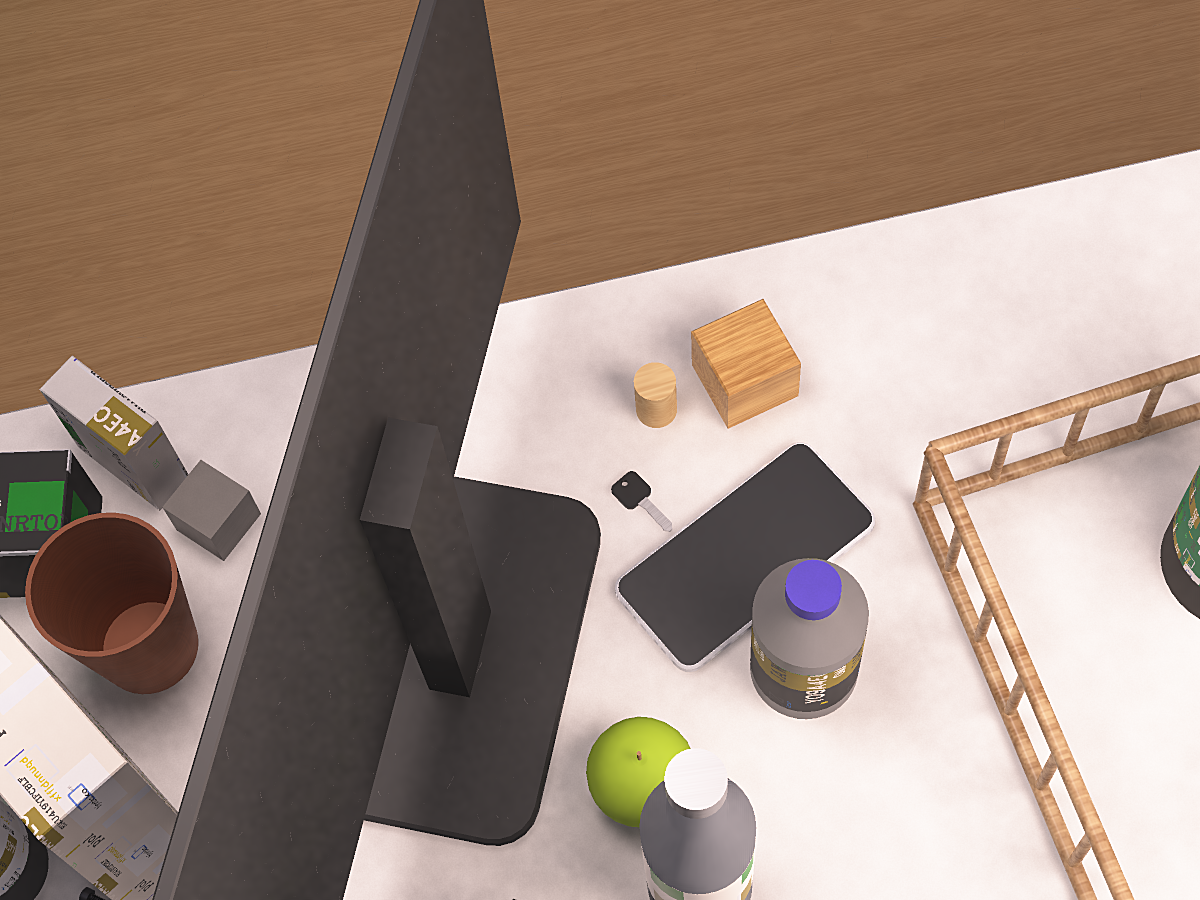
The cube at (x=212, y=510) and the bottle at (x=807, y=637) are 0.4 m apart.
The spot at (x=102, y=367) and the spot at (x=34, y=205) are 0.2 m apart.
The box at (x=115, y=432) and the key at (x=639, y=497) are 0.3 m apart.
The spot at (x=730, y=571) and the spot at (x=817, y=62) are 1.3 m apart.
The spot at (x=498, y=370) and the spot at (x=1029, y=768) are 0.4 m apart.
